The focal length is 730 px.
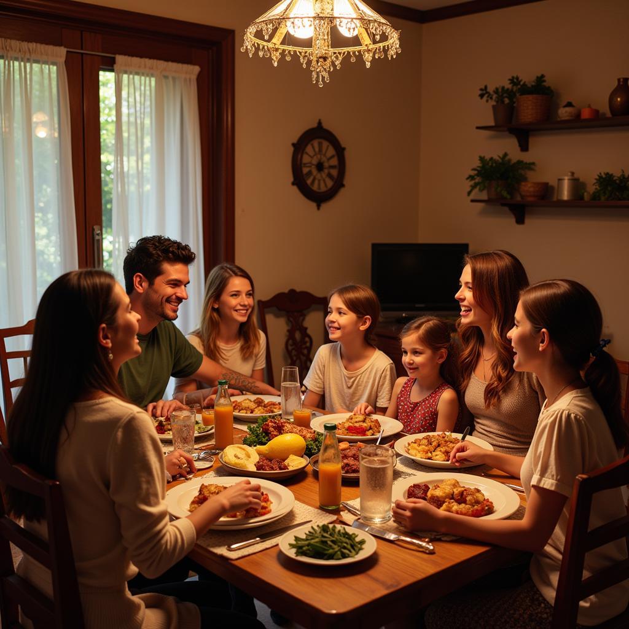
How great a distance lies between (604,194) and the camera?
403 cm

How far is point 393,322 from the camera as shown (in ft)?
15.7

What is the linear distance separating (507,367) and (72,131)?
8.32 ft

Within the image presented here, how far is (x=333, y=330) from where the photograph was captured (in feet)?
9.65

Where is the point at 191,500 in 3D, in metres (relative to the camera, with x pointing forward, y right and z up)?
(1.75, -0.30, -0.45)

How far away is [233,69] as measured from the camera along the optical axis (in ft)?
13.6

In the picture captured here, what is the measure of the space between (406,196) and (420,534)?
3.90 metres

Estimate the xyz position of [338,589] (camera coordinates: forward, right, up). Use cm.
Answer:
(136, 4, -51)

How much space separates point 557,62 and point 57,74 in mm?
2840

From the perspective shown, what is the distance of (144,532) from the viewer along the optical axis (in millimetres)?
1377

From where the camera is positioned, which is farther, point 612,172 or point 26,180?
point 612,172

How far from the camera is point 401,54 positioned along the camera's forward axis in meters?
5.03

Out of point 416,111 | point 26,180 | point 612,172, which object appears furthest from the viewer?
point 416,111

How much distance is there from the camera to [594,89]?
4.19 metres

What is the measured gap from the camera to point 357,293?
298cm

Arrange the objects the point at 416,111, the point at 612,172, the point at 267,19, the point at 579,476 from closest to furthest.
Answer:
the point at 579,476
the point at 267,19
the point at 612,172
the point at 416,111

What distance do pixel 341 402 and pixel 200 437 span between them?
852 mm

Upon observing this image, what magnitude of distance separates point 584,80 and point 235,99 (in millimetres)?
2021

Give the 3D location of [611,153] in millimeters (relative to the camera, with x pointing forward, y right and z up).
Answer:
(4148, 1685, 915)

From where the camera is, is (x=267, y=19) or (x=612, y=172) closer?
(x=267, y=19)

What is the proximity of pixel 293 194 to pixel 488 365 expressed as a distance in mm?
2513

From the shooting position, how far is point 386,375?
2.92m

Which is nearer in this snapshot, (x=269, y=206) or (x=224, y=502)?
(x=224, y=502)
